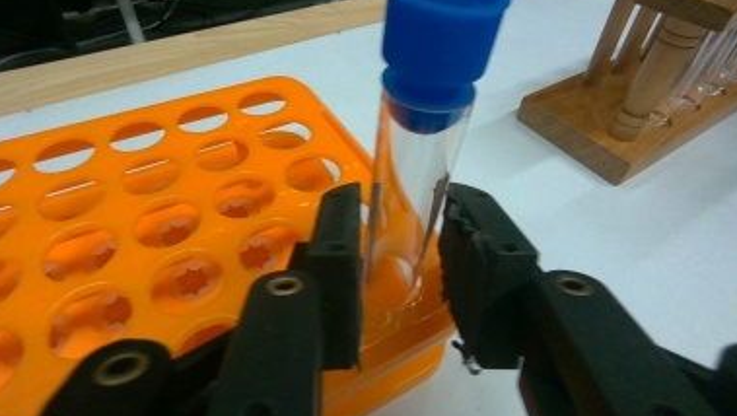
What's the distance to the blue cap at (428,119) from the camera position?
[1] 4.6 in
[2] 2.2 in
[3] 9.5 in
[2] 2.2 in
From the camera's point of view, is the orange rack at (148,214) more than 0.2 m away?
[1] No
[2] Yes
[1] No
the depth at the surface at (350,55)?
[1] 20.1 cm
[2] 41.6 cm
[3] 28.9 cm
[3] 28.9 cm
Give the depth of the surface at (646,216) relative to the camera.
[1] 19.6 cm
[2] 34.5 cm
[1] 19.6 cm
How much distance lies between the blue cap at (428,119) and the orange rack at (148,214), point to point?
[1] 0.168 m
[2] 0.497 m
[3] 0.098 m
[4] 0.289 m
[3] 0.098 m
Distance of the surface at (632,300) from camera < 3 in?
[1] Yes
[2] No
[2] No
